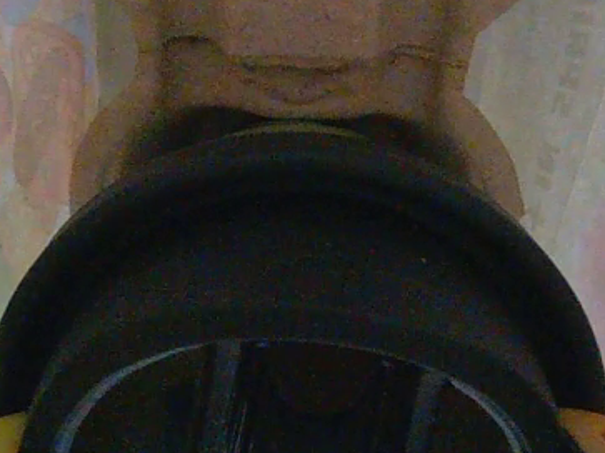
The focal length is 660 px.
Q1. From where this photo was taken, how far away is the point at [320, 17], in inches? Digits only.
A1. 4.6

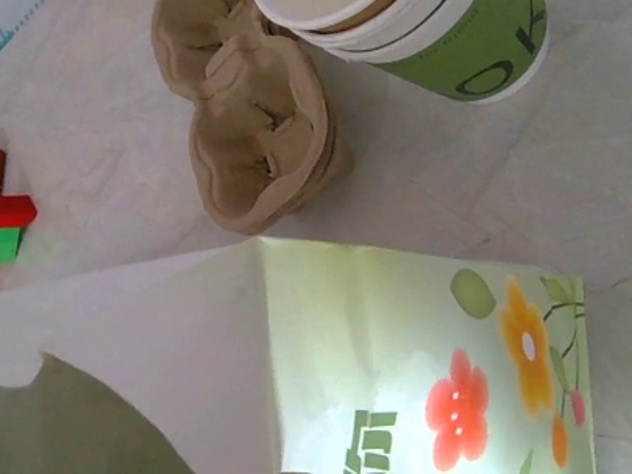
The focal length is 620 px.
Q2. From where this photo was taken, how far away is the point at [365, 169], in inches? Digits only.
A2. 15.1

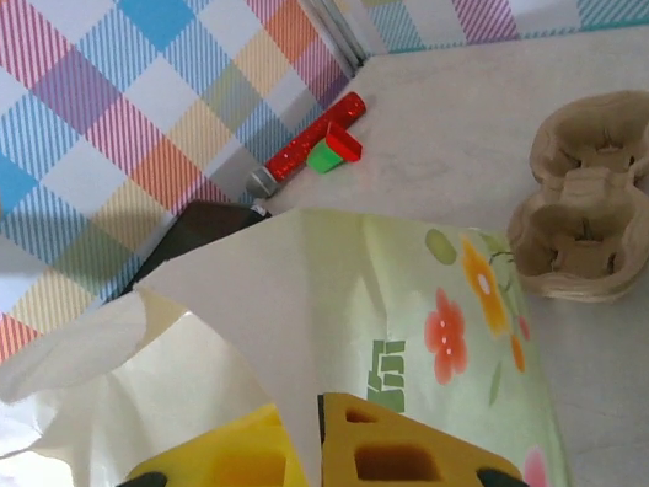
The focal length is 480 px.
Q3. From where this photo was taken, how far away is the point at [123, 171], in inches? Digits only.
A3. 28.8

